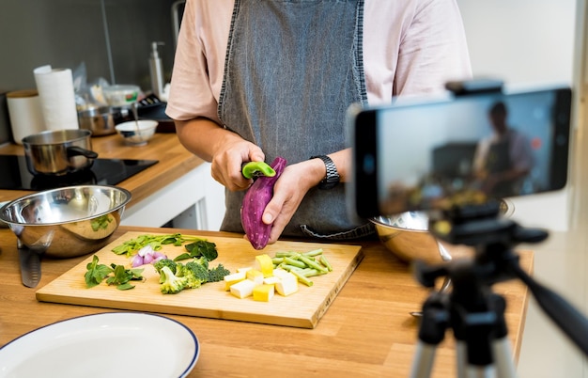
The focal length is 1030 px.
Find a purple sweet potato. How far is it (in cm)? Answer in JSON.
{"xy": [259, 205], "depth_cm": 141.0}
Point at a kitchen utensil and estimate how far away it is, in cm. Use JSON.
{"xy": [213, 291], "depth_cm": 134.9}
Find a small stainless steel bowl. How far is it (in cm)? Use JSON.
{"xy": [417, 235], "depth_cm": 135.8}
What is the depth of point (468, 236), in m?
0.90
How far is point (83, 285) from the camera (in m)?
1.40
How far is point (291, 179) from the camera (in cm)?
142.7
